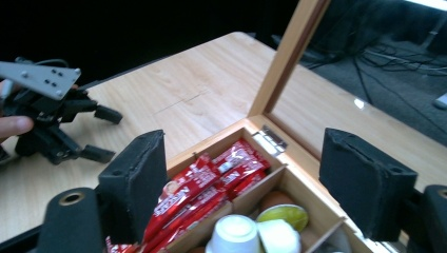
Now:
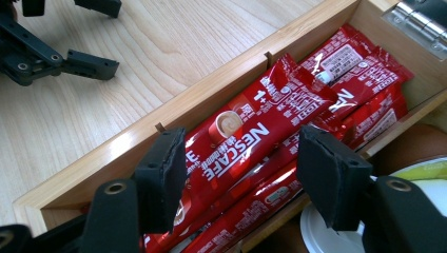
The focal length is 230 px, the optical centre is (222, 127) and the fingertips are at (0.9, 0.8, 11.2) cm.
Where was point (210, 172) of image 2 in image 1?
[158, 212]
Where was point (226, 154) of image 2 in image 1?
[167, 202]
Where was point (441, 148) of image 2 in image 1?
[281, 200]
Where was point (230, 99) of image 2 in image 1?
[174, 175]
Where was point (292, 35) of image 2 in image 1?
[207, 144]
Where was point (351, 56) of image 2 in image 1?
[242, 154]
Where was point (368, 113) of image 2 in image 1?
[246, 183]
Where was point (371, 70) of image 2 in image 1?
[250, 162]
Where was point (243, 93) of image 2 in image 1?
[181, 172]
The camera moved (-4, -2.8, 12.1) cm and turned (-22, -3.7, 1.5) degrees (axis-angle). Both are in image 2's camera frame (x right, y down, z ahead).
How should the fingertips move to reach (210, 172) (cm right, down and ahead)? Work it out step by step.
In image 1: (158, 212)
Lens distortion: small
Corrected for the turn = (158, 212) rotated by (22, 3.7, -1.5) degrees = (178, 121)
Parallax in y = 121 - 172 = -51 px
Pixels from centre = 121 - 127 = -6 px
Depth = (focal length * move down - pixels from centre * move ahead) / parallax = (230 * (-2.8) - (-6) * 12.1) / (-51) = (-644 - (-72.6)) / (-51) = -571.4 / (-51) = 11.2 cm
Right of the camera = (x - centre x) * depth / focal length = (210 - 222) * 11.2 / 230 = -0.6 cm
Down from the camera = (y - centre y) * depth / focal length = (172 - 127) * 11.2 / 230 = 2.2 cm
Offset = (right, down, depth) - fingertips = (-0.6, 2.2, 11.2) - (0.9, 0.8, 11.2) = (-1.5, 1.4, 0.0) cm
Between the fingers? maybe
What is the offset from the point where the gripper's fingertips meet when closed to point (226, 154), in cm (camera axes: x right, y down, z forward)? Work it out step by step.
In image 1: (167, 202)
Lens distortion: small
Corrected for the turn = (167, 202) rotated by (22, 3.7, -1.5) degrees = (186, 112)
Parallax in y = 112 - 154 = -42 px
Pixels from centre = 112 - 127 = -15 px
Depth = (focal length * move down - pixels from centre * move ahead) / parallax = (230 * (-2.8) - (-15) * 12.1) / (-42) = (-644 - (-181.5)) / (-42) = -462.5 / (-42) = 11.0 cm
Right of the camera = (x - centre x) * depth / focal length = (226 - 222) * 11.0 / 230 = 0.2 cm
Down from the camera = (y - centre y) * depth / focal length = (154 - 127) * 11.0 / 230 = 1.3 cm
Offset = (right, down, depth) - fingertips = (0.2, 1.3, 11.0) - (0.9, 0.8, 11.2) = (-0.7, 0.5, -0.2) cm
Between the fingers? yes
